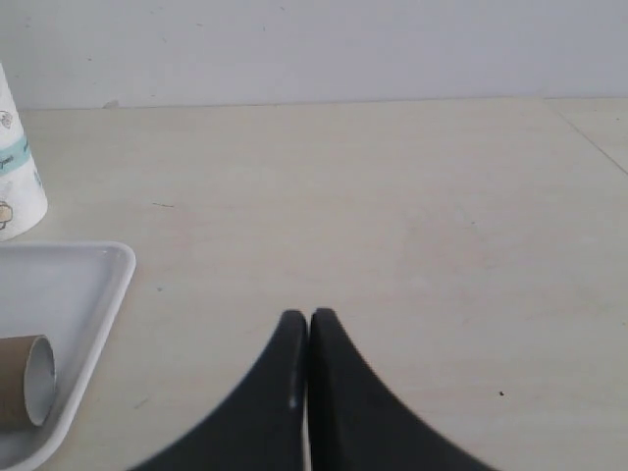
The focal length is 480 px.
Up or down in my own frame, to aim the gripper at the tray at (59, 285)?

Shift down.

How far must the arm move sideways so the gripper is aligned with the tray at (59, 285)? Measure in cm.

Should be 18.7 cm left.

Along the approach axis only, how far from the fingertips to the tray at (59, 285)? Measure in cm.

Something like 22.5 cm.

